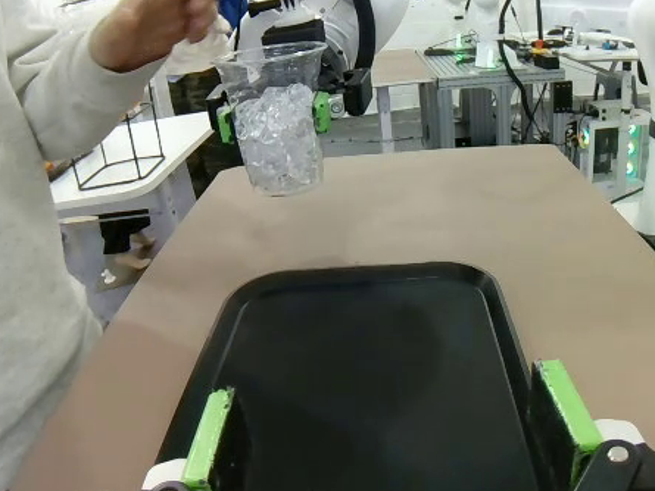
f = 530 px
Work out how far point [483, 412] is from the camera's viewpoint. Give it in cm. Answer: 36.3 centimeters.
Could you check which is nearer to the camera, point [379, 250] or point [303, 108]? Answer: Point [303, 108].
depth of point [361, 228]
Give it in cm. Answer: 65.2 centimeters.
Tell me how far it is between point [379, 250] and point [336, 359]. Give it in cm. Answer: 18.9 centimeters.
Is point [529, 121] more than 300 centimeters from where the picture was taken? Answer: Nope.
